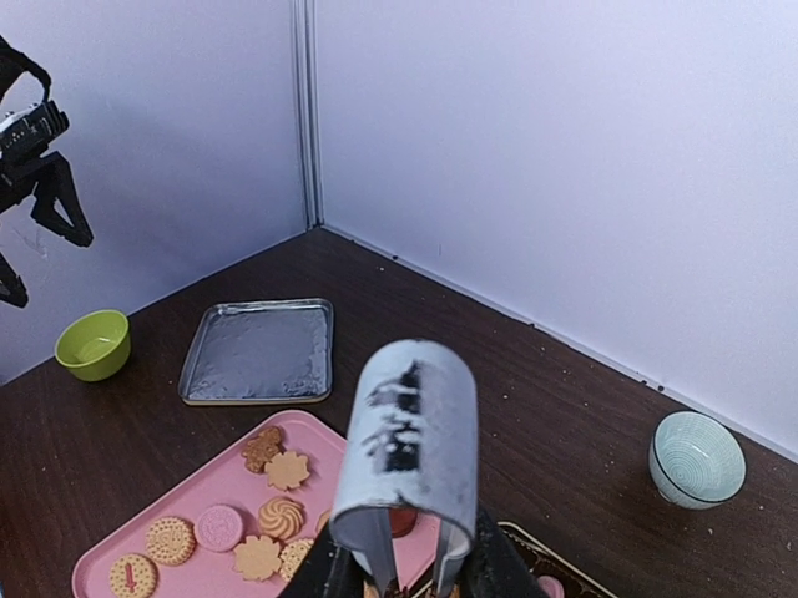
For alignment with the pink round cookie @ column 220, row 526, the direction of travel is left.
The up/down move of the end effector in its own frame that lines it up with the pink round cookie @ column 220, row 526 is 21.6 centimetres down.
